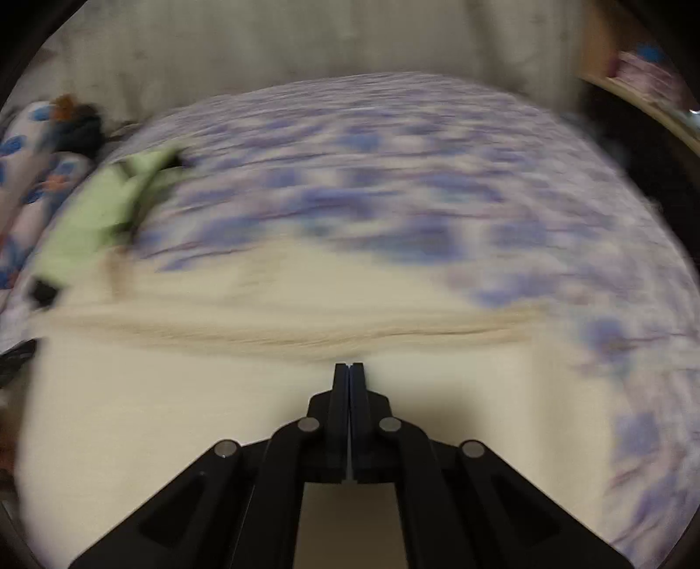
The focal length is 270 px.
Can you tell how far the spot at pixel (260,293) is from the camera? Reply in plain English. It's about 17.9 centimetres away.
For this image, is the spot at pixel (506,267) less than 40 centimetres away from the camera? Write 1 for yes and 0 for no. 1
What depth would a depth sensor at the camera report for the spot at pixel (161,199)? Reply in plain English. Maybe 27.6 centimetres.
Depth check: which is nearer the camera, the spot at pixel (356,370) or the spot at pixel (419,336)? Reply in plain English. The spot at pixel (356,370).
